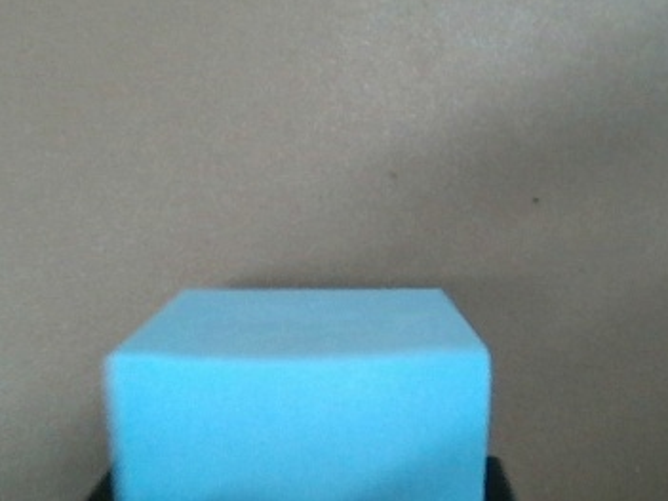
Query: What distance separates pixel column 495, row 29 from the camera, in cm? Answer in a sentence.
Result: In camera coordinates, pixel column 495, row 29 has a depth of 20 centimeters.
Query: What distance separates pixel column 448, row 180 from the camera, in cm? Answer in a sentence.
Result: In camera coordinates, pixel column 448, row 180 has a depth of 19 centimeters.
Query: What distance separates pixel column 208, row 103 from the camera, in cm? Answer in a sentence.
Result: In camera coordinates, pixel column 208, row 103 has a depth of 19 centimeters.
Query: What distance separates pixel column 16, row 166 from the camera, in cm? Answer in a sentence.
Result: In camera coordinates, pixel column 16, row 166 has a depth of 18 centimeters.
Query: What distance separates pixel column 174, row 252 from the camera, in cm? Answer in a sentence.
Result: In camera coordinates, pixel column 174, row 252 has a depth of 19 centimeters.
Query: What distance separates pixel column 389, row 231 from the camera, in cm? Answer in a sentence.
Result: In camera coordinates, pixel column 389, row 231 has a depth of 19 centimeters.
